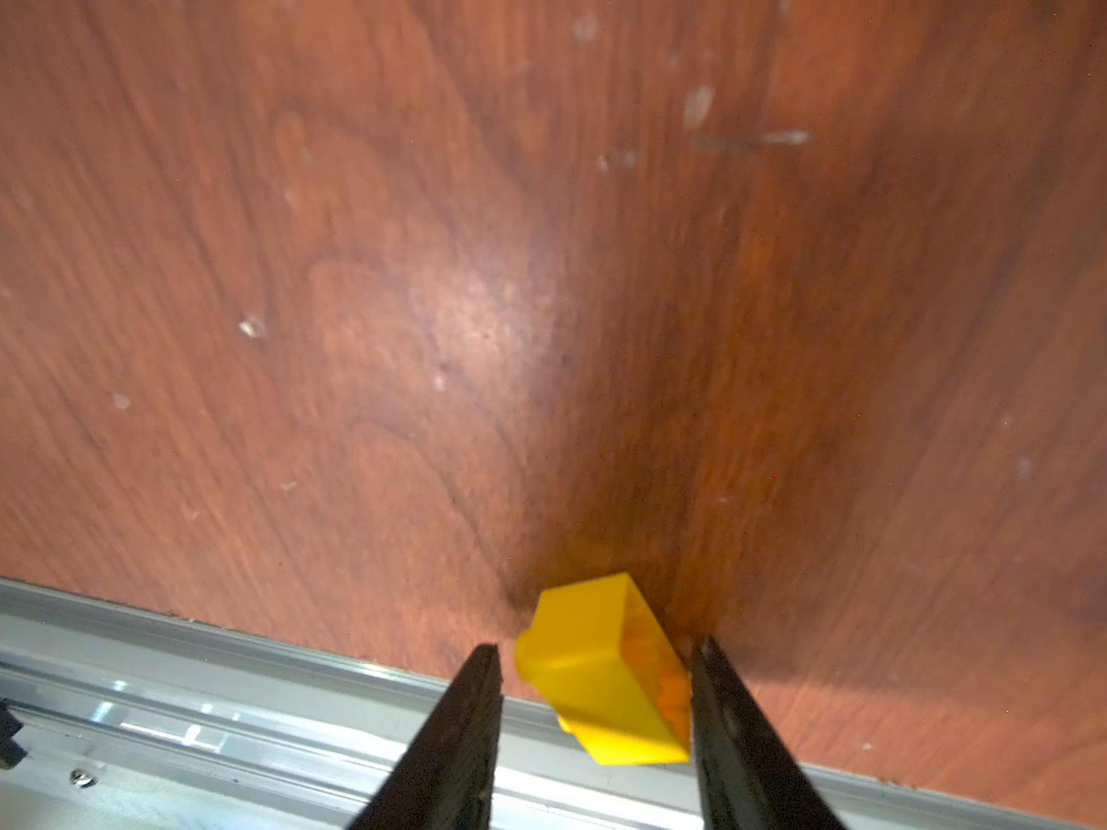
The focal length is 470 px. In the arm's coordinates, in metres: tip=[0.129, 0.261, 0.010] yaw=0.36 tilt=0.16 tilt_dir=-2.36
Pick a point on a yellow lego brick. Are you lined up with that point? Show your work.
Yellow lego brick: at (598, 683)
Spot straight below the gripper: (602, 673)
Error right in the image ≈ 0.001 m
Error up in the image ≈ 0.015 m, after correcting for the viewing angle (in raw pixels, the point is below the landing spot)
Image right, in the arm's axes = (cos(yaw), sin(yaw)) = (cos(0.36), sin(0.36)) = (0.936, 0.352)
Image up, in the arm's axes = (-sin(yaw), cos(yaw)) = (-0.352, 0.936)
Move = error right × image right + error up × image up = 0.001 × (0.936, 0.352) + 0.015 × (-0.352, 0.936) = (-0.004, 0.014) m
New position = tip + move = (0.129, 0.261) + (-0.004, 0.014) = (0.125, 0.275) m
Length of the move = √((-0.004)² + 0.014²) = 0.015 m
Lined up (within 0.02 m)? 0.015 < 0.02, so yes
